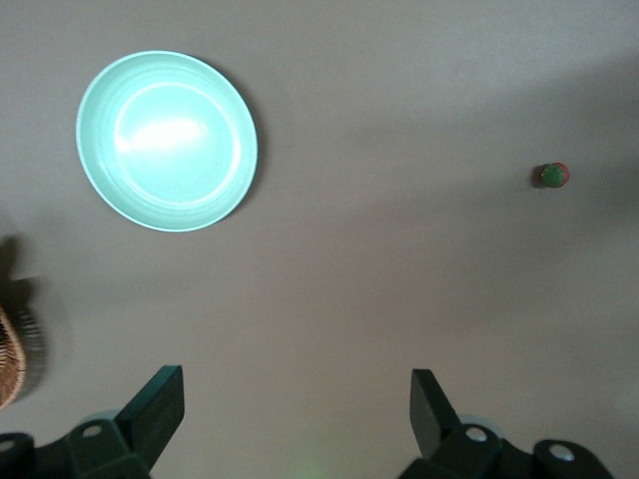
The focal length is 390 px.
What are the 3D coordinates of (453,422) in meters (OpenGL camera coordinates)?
(0.039, -0.054, -0.115)

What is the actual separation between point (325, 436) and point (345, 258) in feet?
0.96

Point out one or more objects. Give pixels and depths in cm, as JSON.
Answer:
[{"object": "mint-green plate", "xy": [168, 140], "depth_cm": 45.0}]

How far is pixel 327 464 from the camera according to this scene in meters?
0.61

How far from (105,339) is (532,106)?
633 millimetres

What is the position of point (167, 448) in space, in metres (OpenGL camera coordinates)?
(-0.237, -0.312, -0.585)

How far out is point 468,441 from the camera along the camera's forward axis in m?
0.10

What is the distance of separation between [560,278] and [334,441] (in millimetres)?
413

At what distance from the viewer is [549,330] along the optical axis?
22.24 inches

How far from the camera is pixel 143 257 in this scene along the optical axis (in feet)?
1.62

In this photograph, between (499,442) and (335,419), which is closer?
(499,442)

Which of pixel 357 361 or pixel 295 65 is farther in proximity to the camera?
pixel 357 361

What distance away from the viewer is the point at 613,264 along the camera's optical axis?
54.2cm

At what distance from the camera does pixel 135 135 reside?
17.55 inches

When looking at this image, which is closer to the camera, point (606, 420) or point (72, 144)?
point (72, 144)

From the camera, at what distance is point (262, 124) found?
45.7 centimetres

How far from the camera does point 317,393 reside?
0.57 meters

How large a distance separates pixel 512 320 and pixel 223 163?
454 millimetres
